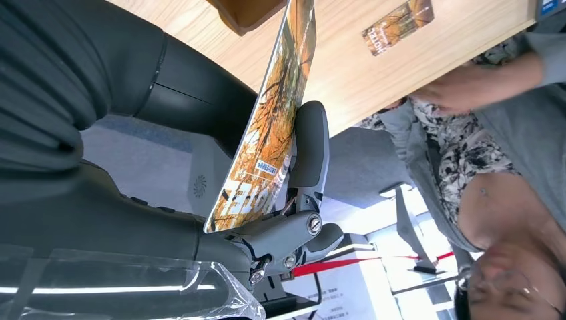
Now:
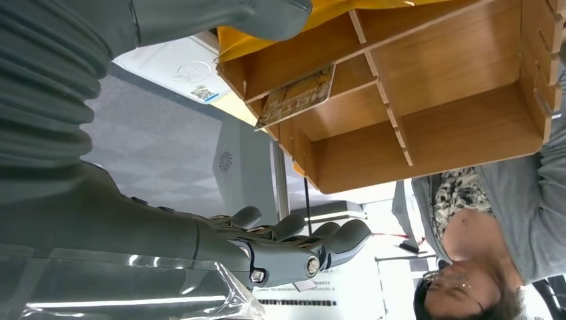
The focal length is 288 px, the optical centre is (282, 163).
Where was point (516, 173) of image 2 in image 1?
[532, 115]
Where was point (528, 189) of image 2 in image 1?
[551, 129]
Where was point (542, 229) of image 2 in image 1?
out of view
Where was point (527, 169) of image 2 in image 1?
[542, 107]
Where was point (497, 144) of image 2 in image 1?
out of view
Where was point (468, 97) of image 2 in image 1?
out of view
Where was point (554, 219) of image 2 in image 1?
out of view
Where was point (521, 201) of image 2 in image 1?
[547, 144]
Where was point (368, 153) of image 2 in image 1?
out of view
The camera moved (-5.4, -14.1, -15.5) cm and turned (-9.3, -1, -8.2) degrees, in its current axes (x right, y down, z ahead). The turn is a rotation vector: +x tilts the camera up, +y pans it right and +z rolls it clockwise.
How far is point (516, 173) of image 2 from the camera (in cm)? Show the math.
Same point in image 1: (532, 115)
Lens distortion: small
Without the rotation = (532, 115) rotated by (9.3, 1, 8.2) degrees = (557, 103)
Disparity in y = 103 − 173 = -70 px
Pixels from centre = 103 − 163 = -60 px
Depth = (focal length × move down − pixels from centre × move ahead) ÷ disparity = (288 × (-14.1) − (-60) × (-15.5)) ÷ (-70) = (-4060.8 − 930) ÷ (-70) = -4990.8 ÷ (-70) = 71.3 cm
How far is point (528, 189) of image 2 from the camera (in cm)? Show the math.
Same point in image 1: (551, 129)
Lens distortion: small
Without the rotation = (551, 129) rotated by (9.3, 1, 8.2) degrees = (572, 121)
Disparity in y = 121 − 189 = -68 px
Pixels from centre = 121 − 163 = -42 px
Depth = (focal length × move down − pixels from centre × move ahead) ÷ disparity = (288 × (-14.1) − (-42) × (-15.5)) ÷ (-68) = (-4060.8 − 651) ÷ (-68) = -4711.8 ÷ (-68) = 69.3 cm
